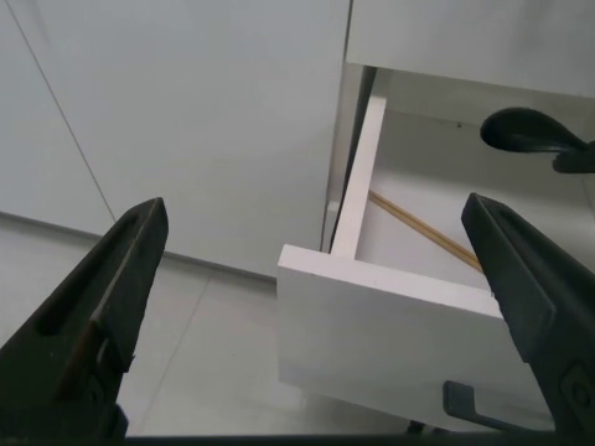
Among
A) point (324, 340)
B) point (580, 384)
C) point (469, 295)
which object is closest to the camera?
point (580, 384)

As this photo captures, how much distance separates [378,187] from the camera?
0.519m

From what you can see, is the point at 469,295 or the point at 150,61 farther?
the point at 150,61

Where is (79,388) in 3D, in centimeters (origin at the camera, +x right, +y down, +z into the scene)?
(-4.0, 3.0, 7.1)

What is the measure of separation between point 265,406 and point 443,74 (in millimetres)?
545

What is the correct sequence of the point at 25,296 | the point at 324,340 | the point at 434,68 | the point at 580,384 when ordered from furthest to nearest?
the point at 25,296 → the point at 434,68 → the point at 324,340 → the point at 580,384

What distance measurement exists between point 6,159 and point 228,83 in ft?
1.429

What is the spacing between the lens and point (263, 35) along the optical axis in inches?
14.64

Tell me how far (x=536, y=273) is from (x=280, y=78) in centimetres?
35.2

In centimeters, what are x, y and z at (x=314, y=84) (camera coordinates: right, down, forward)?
(1.5, -13.6, 39.7)

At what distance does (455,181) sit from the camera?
53.4 cm

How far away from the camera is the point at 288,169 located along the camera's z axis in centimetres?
48.6

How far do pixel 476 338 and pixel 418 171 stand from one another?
0.332 m

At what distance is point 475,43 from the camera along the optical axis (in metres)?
0.341

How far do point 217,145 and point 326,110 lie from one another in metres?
0.146

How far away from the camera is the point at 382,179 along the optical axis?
52.9 centimetres

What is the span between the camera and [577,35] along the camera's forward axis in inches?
12.61

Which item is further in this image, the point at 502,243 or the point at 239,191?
the point at 239,191

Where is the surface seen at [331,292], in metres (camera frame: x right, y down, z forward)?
(0.020, 0.043, 0.247)

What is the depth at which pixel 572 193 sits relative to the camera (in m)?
0.530

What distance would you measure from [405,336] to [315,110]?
0.827 ft

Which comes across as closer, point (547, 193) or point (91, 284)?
point (91, 284)

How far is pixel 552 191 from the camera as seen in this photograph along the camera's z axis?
53.2 centimetres
